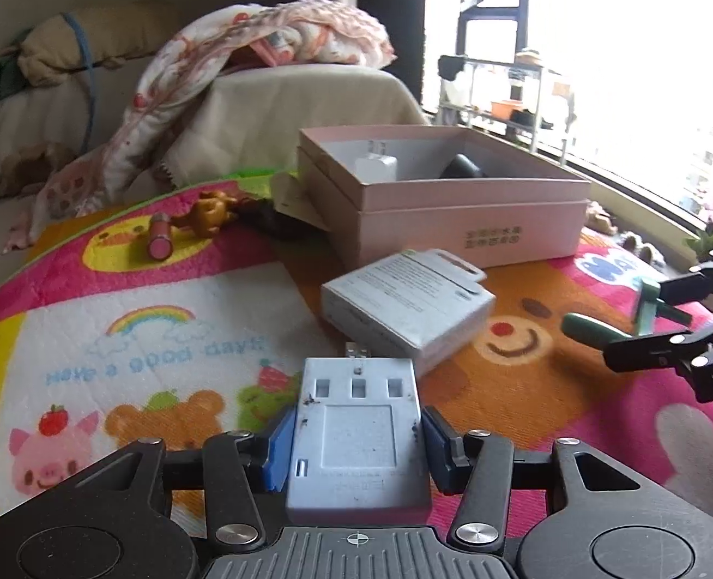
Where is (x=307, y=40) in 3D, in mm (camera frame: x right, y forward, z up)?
(-65, 474, 336)

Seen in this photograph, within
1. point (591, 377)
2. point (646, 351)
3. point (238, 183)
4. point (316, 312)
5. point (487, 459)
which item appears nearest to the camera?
point (487, 459)

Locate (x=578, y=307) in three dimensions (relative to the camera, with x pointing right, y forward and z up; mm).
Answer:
(152, 250, -10)

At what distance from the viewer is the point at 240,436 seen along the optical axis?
0.09 metres

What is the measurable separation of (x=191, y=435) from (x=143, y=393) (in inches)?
1.50

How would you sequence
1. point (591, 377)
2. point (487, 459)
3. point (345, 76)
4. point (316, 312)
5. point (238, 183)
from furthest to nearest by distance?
point (345, 76) → point (238, 183) → point (316, 312) → point (591, 377) → point (487, 459)

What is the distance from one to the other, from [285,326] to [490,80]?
9.212 ft

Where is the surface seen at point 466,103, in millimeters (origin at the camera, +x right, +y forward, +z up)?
(748, 2522, 1278)

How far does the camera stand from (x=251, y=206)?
0.33 metres

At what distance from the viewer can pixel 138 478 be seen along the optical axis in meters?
0.07

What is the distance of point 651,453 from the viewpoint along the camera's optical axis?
0.15m

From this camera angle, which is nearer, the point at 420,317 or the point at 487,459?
the point at 487,459

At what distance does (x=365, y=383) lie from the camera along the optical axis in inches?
5.75

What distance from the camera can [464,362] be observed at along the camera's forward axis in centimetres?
20.5

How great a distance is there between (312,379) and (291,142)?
0.41 meters

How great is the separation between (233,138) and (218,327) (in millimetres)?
315

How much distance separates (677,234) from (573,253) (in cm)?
182.6

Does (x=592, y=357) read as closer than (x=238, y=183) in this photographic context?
Yes

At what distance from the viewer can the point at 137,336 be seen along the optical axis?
0.21 meters

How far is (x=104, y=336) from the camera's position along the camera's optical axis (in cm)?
20.4

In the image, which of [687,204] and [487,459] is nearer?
[487,459]

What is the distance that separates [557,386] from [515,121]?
2.23m

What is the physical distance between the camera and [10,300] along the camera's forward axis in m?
0.23
